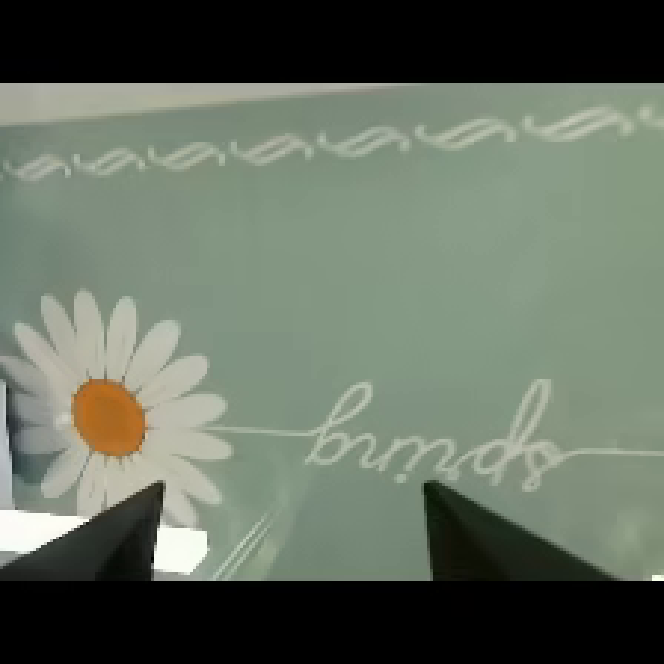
From the camera's point of view, which is nearer: the spot at pixel (540, 446) or the spot at pixel (226, 517)? -> The spot at pixel (540, 446).
What is the depth value of the spot at pixel (241, 457)? -> 31.7 cm.
Range to the spot at pixel (481, 455)? -> 27.8 cm.
Could you estimate how much farther the spot at pixel (22, 321) is from the camera than the spot at pixel (573, 546)? -> 5.5 cm.
What's the distance from my viewpoint to the spot at pixel (250, 514)? -> 32.5 cm.
Determine the distance from the spot at pixel (22, 321) to the spot at pixel (226, 517). -> 13.8 cm.
What's the straight distance from the spot at pixel (540, 446) over to the spot at pixel (573, 546)? -> 4.6 cm.
